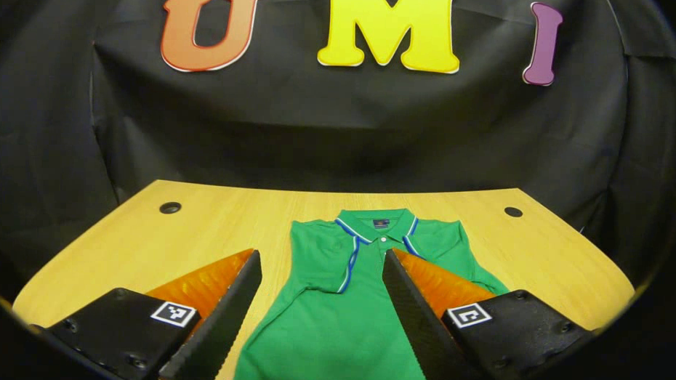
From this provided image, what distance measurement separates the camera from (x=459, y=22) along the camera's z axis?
1.194 ft

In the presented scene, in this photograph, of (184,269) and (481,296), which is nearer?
(481,296)

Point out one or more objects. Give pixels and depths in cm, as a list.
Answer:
- collar [378,225]: 45.0 cm
- shirt [335,315]: 25.5 cm

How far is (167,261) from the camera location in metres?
0.299

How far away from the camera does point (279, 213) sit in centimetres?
47.8

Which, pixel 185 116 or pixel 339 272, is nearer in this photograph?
pixel 339 272

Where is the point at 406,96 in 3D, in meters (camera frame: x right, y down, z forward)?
(0.155, -0.229, 0.461)

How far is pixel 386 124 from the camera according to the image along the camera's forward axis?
0.486 metres

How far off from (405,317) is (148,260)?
41.1 cm

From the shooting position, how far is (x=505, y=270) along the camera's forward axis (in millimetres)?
318

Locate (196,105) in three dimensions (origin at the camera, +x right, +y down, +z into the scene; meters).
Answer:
(-0.329, -0.215, 0.435)

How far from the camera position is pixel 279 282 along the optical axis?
1.009 feet

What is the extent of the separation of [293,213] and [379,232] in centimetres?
18.6

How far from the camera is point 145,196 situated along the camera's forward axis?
0.467m

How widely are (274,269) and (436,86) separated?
534 mm

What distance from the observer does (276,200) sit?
20.86 inches

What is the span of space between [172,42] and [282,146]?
1.443ft

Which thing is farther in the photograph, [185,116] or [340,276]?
[185,116]
